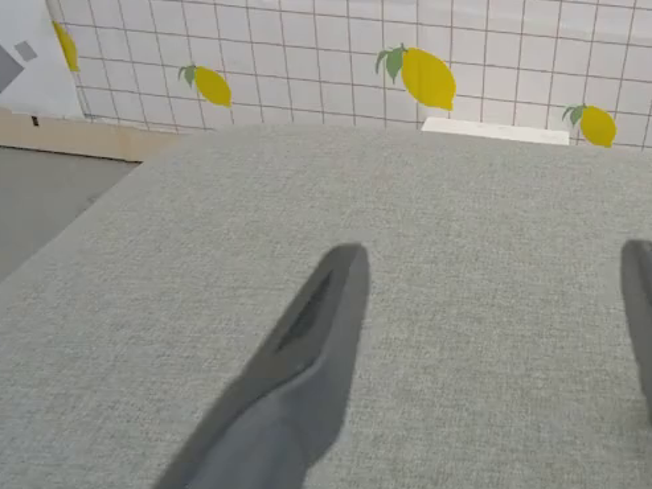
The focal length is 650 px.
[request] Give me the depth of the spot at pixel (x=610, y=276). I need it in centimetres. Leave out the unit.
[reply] 29.0
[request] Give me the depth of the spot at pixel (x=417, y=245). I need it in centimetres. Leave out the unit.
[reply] 32.7
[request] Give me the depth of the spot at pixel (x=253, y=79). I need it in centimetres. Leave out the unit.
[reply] 99.0
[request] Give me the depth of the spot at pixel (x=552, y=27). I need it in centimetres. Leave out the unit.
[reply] 80.3
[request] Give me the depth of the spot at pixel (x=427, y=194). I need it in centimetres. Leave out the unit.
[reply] 37.0
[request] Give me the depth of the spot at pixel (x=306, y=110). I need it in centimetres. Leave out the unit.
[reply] 99.2
